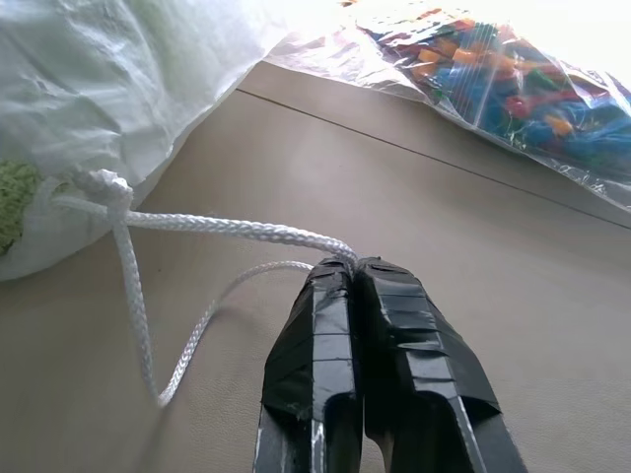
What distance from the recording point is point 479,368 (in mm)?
62

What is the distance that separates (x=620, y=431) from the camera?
0.126 meters

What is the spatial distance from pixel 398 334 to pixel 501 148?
0.200 metres

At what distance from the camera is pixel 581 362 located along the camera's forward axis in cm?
14.1

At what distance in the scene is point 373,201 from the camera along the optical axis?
18.8 centimetres

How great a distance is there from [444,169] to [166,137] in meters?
0.142

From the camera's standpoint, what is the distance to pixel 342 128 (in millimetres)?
222

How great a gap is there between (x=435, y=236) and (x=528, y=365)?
6.4 cm

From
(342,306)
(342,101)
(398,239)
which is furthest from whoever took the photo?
(342,101)

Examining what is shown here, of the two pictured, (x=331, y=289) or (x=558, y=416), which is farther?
(x=558, y=416)

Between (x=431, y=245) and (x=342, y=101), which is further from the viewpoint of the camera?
(x=342, y=101)

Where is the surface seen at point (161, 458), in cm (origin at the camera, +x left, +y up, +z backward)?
(4.2, -6.2, -10.8)

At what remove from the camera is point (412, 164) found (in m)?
0.210

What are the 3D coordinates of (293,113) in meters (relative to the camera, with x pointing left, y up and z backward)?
(0.010, 0.072, -0.226)

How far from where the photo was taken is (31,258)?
136mm

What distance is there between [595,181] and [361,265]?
189mm

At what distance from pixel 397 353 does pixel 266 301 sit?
0.087 m

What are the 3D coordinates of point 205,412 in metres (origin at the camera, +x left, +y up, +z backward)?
(0.031, -0.053, -0.116)

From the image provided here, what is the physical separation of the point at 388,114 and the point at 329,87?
43mm

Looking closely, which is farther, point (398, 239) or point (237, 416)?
point (398, 239)

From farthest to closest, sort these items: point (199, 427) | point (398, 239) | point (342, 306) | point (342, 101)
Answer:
point (342, 101) > point (398, 239) > point (199, 427) > point (342, 306)

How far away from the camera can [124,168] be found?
13.0 centimetres

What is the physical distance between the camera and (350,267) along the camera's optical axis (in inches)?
3.56
